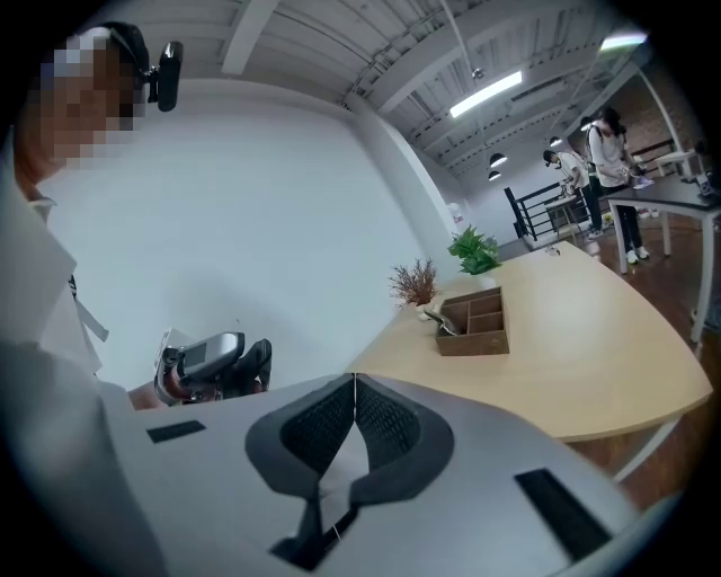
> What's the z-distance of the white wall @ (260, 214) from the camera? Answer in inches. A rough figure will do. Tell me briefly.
Close to 25in.
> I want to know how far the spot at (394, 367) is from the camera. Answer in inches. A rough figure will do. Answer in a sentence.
It's 22in away.
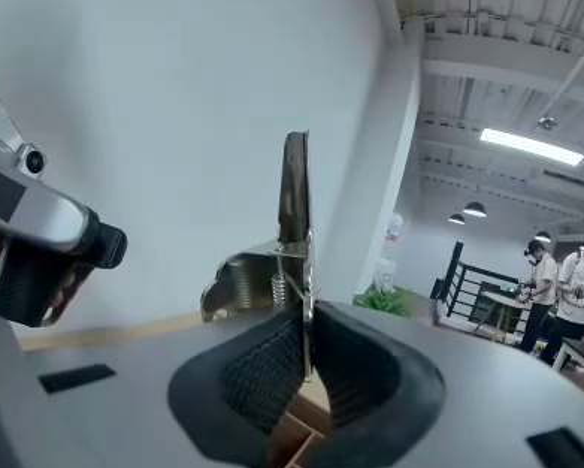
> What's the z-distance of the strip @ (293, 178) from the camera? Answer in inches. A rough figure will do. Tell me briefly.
Close to 4in.
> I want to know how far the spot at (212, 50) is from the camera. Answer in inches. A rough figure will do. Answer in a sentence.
It's 18in away.
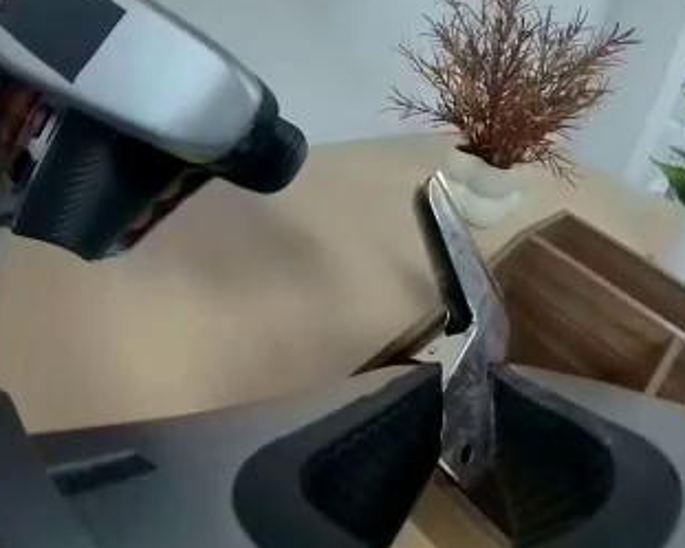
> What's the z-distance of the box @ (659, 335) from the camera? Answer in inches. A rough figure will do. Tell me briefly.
Close to 4in.
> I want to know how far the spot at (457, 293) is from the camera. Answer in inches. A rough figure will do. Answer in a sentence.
It's 6in away.
